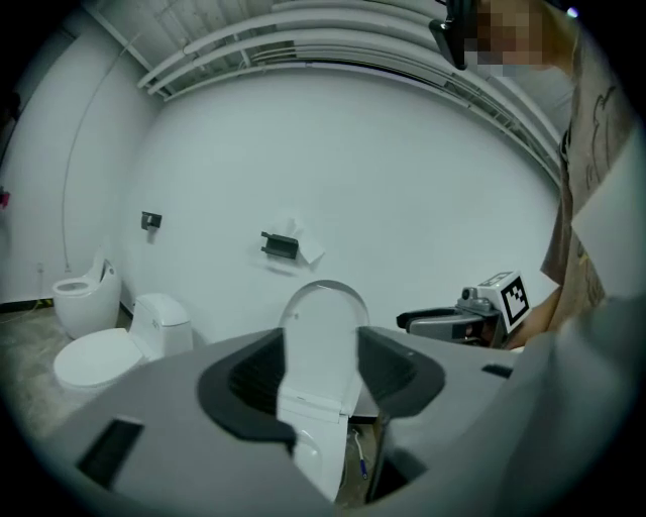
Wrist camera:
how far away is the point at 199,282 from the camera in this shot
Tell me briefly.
Maybe 0.802 meters.
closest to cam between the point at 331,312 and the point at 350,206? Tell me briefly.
Should be the point at 331,312.
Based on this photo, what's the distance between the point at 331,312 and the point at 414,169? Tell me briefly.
0.923 meters
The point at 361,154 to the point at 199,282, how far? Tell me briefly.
1.255 meters
